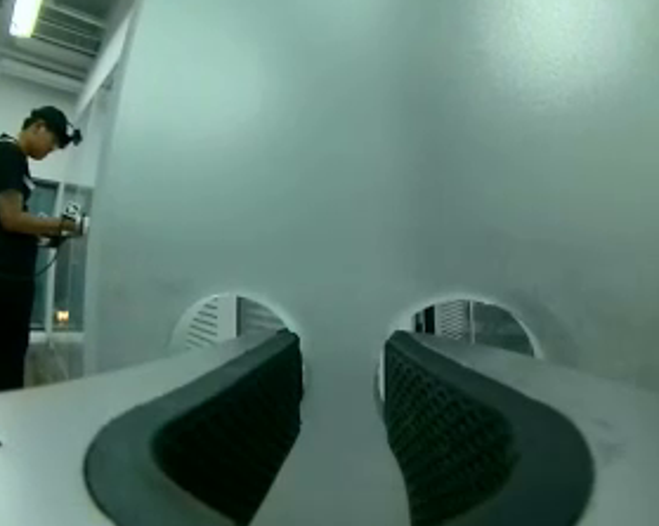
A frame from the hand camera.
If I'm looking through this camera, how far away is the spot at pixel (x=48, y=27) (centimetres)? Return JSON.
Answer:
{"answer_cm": 242.8}
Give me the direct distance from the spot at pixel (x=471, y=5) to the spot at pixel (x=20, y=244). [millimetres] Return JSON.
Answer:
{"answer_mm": 1826}
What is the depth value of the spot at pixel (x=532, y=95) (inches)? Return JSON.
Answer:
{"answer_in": 4.7}
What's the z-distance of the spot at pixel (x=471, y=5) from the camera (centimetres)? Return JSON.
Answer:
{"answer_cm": 12.0}
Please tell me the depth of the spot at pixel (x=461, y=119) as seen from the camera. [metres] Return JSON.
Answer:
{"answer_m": 0.130}
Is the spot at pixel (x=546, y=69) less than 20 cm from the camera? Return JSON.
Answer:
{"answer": true}
